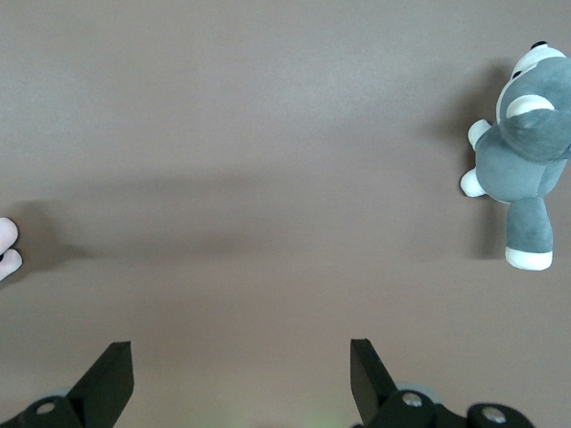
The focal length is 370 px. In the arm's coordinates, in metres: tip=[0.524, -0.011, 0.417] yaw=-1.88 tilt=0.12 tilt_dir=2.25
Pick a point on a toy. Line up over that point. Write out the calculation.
Toy: at (523, 153)
Spot straight below the gripper: (274, 191)
Offset right in the image ≈ 0.300 m
Offset up in the image ≈ 0.066 m
Image right, in the arm's axes = (cos(yaw), sin(yaw)) = (cos(-1.88), sin(-1.88)) = (-0.304, -0.953)
Image up, in the arm's axes = (-sin(yaw), cos(yaw)) = (0.953, -0.304)
Move = offset right · image right + offset up · image up = 0.300 · (-0.304, -0.953) + 0.066 · (0.953, -0.304) = (-0.028, -0.306) m
Goal = tip + move = (0.524, -0.011) + (-0.028, -0.306) = (0.496, -0.317) m
Distance to move = √((-0.028)² + (-0.306)²) = 0.307 m
Lined up already (within 0.02 m)? 0.307 ≥ 0.02, so no
